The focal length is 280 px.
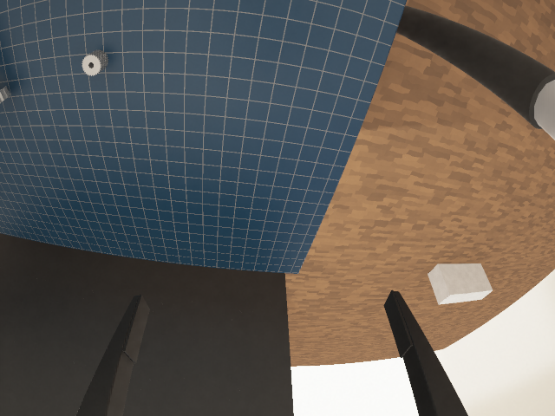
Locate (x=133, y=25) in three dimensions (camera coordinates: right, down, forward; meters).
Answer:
(-0.138, -0.175, 0.207)

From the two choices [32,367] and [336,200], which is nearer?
[32,367]

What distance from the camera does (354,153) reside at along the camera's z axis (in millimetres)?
1220

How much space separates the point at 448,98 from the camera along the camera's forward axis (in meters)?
1.00

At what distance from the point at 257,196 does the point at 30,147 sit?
34.3cm

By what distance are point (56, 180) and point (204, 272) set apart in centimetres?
40.5

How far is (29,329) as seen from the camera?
426mm

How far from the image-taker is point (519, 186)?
1394 millimetres

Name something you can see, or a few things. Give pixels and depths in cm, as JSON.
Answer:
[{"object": "gear", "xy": [94, 62], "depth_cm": 21.2}]

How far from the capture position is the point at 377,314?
2.60m

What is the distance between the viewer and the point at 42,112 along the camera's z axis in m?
0.25

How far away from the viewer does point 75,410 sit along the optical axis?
352 millimetres

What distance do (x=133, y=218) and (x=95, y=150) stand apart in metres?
0.13

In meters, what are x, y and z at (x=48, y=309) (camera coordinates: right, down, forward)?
(-0.535, 0.238, 0.476)

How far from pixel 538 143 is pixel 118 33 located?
1966 millimetres

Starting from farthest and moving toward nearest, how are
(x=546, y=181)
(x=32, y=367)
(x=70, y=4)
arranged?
(x=546, y=181), (x=32, y=367), (x=70, y=4)

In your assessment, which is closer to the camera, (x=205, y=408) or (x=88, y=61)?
(x=88, y=61)

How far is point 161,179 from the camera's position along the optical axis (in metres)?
0.35
